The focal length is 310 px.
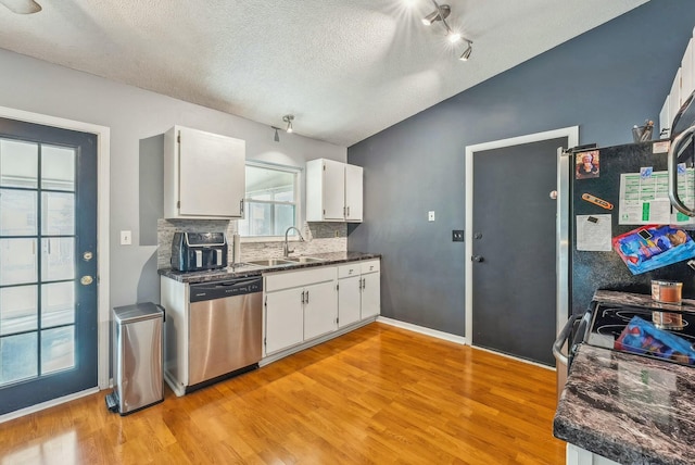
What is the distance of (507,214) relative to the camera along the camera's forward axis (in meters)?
3.01

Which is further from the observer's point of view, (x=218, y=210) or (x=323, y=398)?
(x=218, y=210)

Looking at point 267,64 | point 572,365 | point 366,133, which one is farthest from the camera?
point 366,133

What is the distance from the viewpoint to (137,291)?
255 cm

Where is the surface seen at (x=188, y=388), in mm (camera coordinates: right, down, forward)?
(-1200, 1176, 2354)

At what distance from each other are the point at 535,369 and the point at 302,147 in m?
3.35

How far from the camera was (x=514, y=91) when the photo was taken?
299cm

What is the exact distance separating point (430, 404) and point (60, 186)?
9.97 ft

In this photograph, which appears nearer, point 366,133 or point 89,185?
point 89,185

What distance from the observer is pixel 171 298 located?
2488 millimetres

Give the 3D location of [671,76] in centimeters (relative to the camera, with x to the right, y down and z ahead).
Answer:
(235, -113, 226)

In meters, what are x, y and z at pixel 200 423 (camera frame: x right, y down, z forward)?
(-0.95, 1.23, 2.01)

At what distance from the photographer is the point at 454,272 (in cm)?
338

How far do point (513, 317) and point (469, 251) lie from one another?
741mm

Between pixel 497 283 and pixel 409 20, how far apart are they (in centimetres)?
242

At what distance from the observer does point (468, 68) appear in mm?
2934

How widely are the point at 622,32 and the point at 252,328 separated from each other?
12.5ft

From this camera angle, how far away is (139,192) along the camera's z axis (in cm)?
256

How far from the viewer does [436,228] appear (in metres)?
3.53

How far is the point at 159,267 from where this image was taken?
2670 millimetres

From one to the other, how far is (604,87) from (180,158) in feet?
11.4

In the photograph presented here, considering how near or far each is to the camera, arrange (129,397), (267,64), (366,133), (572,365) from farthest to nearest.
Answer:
(366,133), (267,64), (129,397), (572,365)

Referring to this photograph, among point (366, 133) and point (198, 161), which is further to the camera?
point (366, 133)
